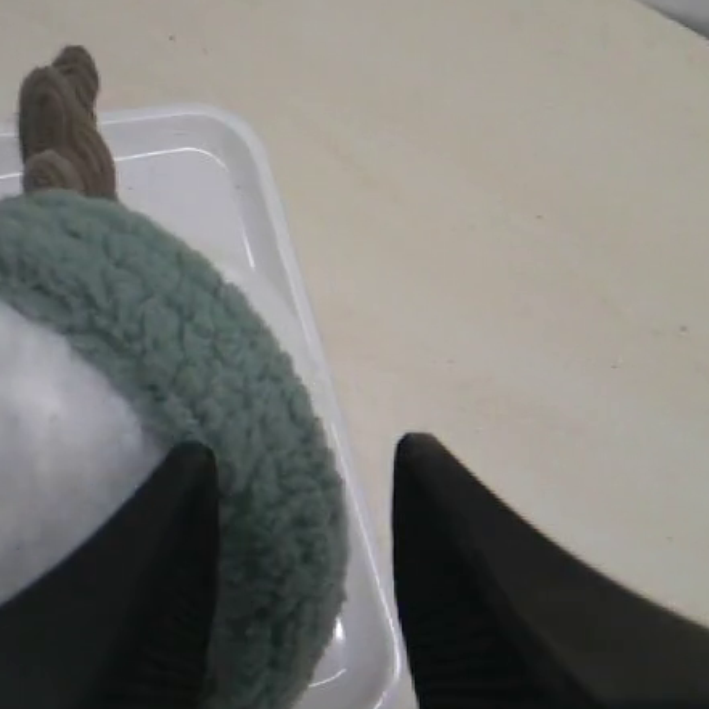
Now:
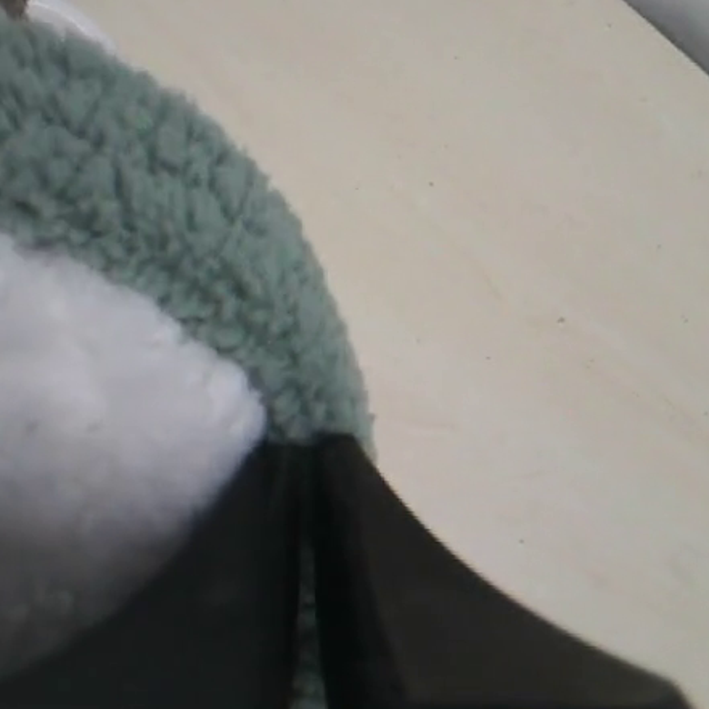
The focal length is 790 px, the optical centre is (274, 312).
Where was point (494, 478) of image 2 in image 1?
[631, 478]
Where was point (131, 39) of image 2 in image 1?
[271, 130]
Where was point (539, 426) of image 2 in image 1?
[672, 429]
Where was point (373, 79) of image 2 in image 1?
[476, 136]
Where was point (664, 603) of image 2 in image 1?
out of view
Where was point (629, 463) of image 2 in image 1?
out of view
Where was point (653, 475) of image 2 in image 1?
out of view
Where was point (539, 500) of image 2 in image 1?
[680, 498]
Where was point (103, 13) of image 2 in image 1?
[248, 113]
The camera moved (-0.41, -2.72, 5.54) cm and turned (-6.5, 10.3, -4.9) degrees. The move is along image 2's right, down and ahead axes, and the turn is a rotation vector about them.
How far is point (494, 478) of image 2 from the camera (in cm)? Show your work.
Same point in image 1: (631, 478)
Lens distortion: small
With the camera's turn undone = (631, 478) rotated by (6.5, -10.3, 4.9) degrees = (456, 401)
Disparity in y = 401 - 478 = -77 px
Pixels from centre = 401 - 312 = 89 px
Depth = (focal length · move down - pixels from centre · move ahead) / disparity = (790 · (-2.72) - 89 · 5.54) / (-77) = (-2148.8 - 493.06) / (-77) = -2641.86 / (-77) = 34.3 cm
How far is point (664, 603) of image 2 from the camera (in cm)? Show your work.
Same point in image 1: out of view, so can't triangulate
Estimated depth ≈ 36.2 cm
